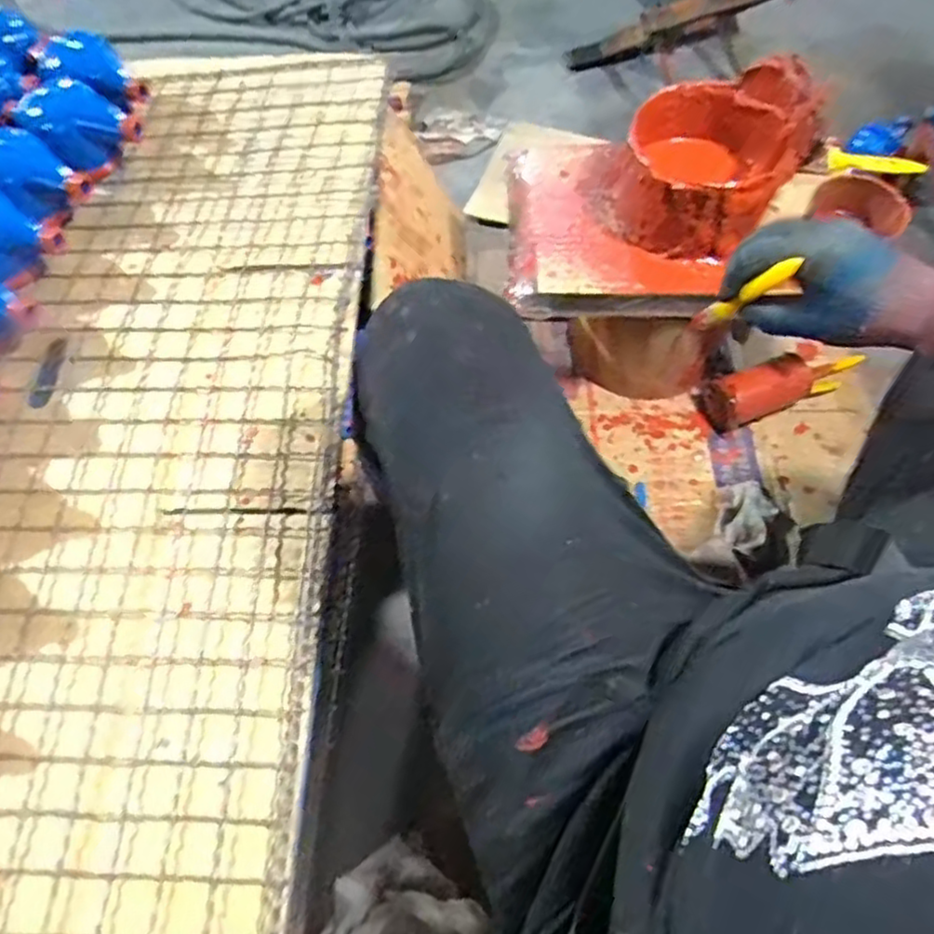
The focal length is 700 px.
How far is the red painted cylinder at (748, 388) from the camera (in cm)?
95.0
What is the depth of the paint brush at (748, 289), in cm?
50.7
